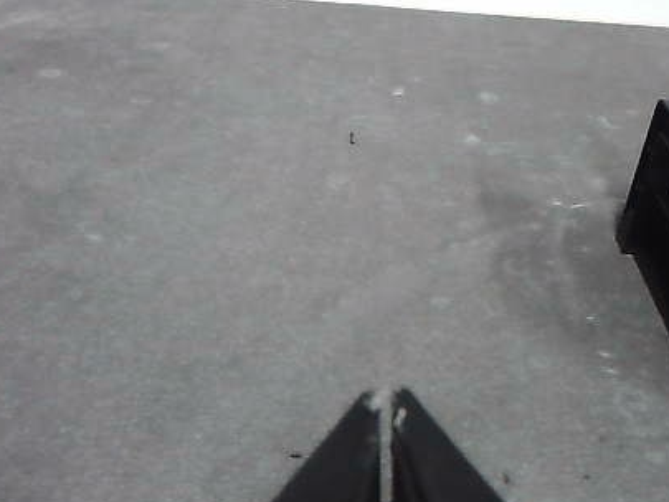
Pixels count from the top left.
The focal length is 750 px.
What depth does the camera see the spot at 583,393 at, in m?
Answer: ~0.29 m
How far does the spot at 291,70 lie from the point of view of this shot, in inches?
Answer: ~22 in
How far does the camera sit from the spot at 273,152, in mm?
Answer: ~450 mm
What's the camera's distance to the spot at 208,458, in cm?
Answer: ~26 cm
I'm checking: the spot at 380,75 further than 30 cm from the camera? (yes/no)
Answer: yes
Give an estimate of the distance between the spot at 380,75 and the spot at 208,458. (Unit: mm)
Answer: ~367 mm
